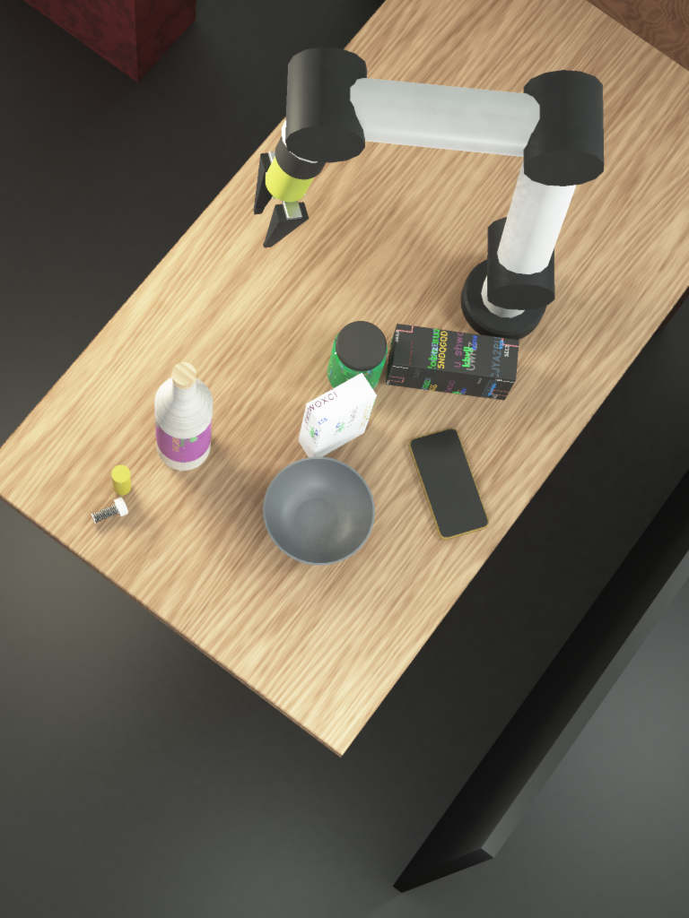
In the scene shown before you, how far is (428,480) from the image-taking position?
2.445 metres

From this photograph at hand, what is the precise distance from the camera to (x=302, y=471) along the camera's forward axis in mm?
2409

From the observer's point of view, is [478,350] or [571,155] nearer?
[571,155]

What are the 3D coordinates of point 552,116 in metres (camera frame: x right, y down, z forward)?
(0.237, -0.392, 1.978)

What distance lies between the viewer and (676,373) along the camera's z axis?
11.170 feet

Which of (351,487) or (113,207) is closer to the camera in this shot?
(351,487)

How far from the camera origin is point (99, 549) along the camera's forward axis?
2.382 m

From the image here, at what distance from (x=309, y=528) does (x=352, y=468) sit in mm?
105

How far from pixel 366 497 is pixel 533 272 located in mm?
382

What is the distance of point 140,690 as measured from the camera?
313.1 centimetres

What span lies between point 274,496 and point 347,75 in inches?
25.03

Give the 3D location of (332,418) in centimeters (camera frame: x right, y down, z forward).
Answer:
(-1.6, -5.4, 229.1)

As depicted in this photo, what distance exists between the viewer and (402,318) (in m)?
2.521

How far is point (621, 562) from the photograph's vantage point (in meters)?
3.283

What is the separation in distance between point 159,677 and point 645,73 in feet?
4.457

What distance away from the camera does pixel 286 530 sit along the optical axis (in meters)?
2.405

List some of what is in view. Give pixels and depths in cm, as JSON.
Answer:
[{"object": "jar", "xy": [357, 354], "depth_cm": 236.7}, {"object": "phone", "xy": [449, 483], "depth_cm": 244.6}]
